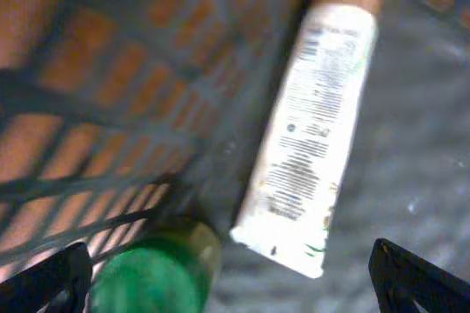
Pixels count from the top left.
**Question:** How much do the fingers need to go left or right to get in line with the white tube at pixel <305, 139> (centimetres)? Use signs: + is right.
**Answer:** +5.3

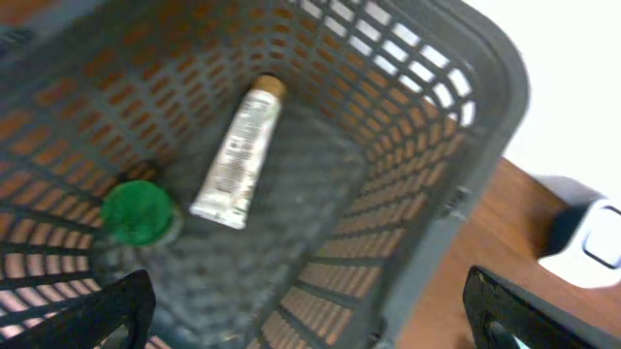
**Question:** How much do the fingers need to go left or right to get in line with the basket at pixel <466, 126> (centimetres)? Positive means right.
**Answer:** +13.7

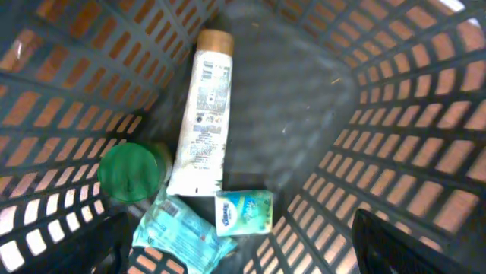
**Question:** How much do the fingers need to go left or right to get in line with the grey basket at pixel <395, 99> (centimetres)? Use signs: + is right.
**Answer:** +16.5

